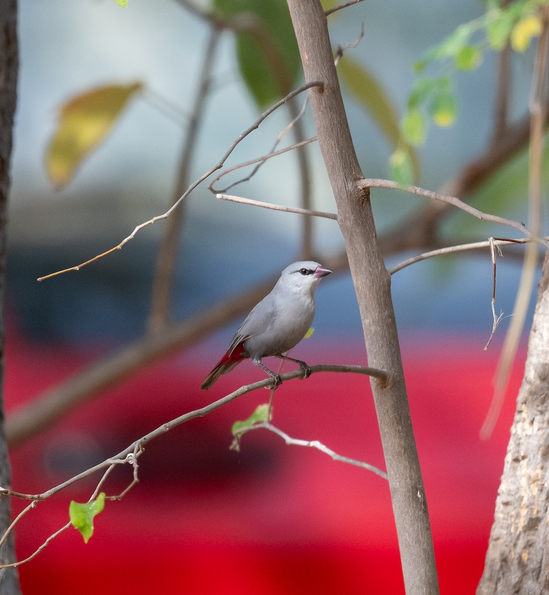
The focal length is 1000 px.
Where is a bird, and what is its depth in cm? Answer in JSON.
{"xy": [275, 324], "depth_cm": 63.9}
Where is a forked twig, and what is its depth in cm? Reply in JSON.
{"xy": [194, 183], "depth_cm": 53.7}
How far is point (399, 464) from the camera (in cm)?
59.3
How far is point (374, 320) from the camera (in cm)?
58.3
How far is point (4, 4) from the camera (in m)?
0.749
